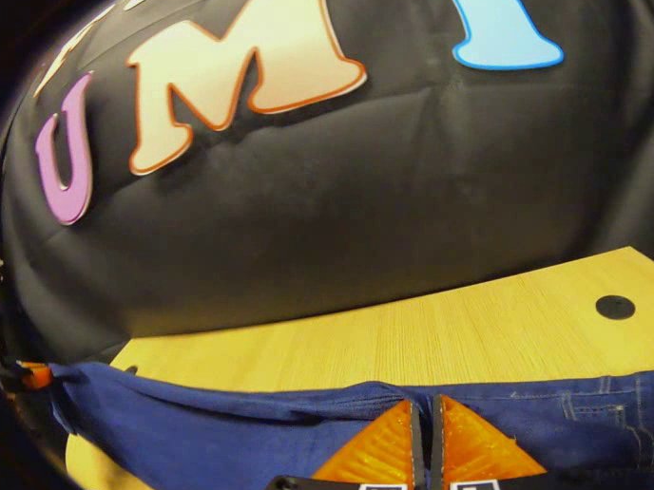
Measured in 3D, the distance from the jeans at (217, 439) to the point at (170, 257) is 35.3 cm.
The jeans at (217, 439) has a depth from the camera of 25.9 cm.
From the viewpoint of this photo, the point at (170, 257) is 50.4 cm away.
The estimated depth of the point at (226, 100) from the camera is 39.3 cm.
